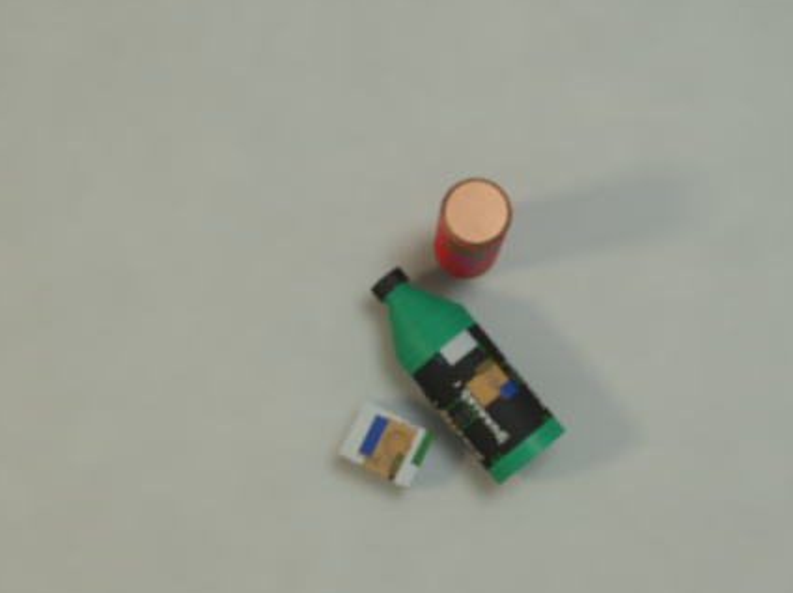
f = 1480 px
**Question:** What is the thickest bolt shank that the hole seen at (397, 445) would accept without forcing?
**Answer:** ~0.9 inches.

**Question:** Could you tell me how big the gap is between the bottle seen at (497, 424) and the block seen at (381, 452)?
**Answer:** ~0.5 inches.

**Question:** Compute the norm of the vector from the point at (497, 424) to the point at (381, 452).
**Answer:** ~3.9 inches.

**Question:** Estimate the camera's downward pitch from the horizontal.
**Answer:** ~80°.

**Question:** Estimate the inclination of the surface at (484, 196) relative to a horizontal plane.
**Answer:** ~1°.

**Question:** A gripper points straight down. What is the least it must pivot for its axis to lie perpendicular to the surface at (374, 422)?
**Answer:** ~0°.

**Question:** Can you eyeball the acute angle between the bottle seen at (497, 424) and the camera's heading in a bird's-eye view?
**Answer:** ~43°.

